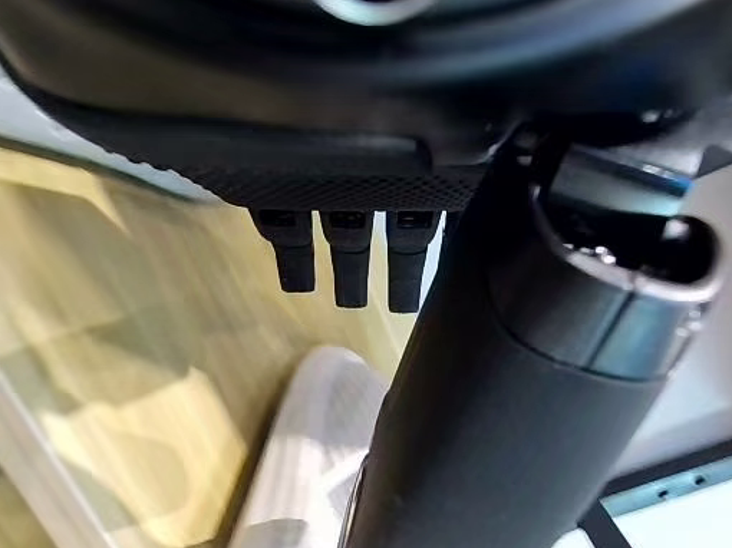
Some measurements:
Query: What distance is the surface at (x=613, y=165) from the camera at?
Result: It's roughly 5.3 cm from the lens.
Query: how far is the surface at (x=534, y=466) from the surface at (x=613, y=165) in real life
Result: Around 4.3 cm.
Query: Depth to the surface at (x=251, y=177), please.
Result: That's 7.3 cm.
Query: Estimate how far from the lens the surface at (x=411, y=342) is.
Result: Approximately 7.4 cm.
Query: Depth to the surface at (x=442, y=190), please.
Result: Roughly 7.7 cm from the viewpoint.
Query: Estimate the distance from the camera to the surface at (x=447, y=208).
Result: The camera is 8.4 cm from the surface at (x=447, y=208).
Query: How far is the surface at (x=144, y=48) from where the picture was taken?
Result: Its depth is about 5.3 cm.
